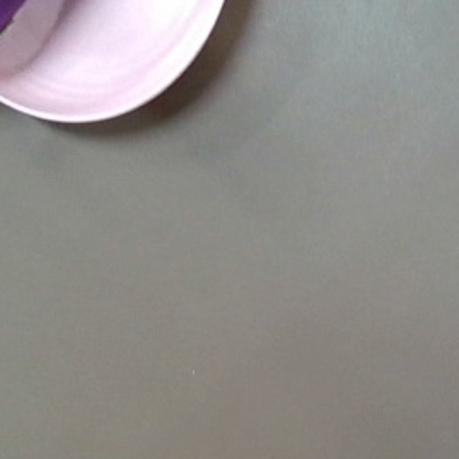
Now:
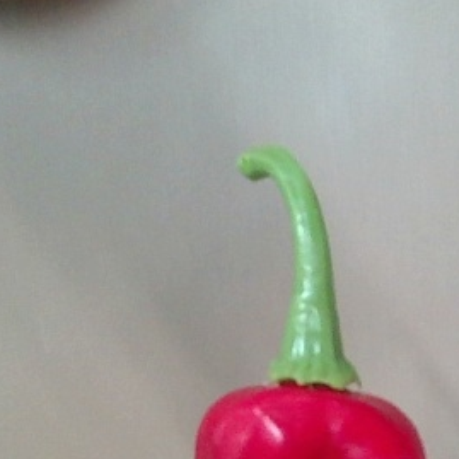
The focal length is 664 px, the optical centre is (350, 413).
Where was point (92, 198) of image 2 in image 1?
[211, 258]
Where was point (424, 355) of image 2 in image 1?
out of view
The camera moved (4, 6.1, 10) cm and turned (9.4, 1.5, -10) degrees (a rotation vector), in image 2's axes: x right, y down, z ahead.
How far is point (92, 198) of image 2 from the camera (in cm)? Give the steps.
Same point in image 1: (211, 258)
Lens distortion: small
Corrected for the turn = (211, 258) rotated by (-9.4, -1.5, 10) degrees = (216, 346)
Parallax in y = 346 - 198 = 148 px
Pixels from centre = 346 - 413 = -67 px
Depth = (focal length * move down - pixels from centre * move ahead) / parallax = (664 * 6.1 - (-67) * 10) / 148 = (4050.4 - (-670)) / 148 = 4720.4 / 148 = 31.9 cm
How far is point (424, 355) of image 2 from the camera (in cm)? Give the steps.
Same point in image 1: out of view, so can't triangulate
Estimated depth ≈ 29.8 cm
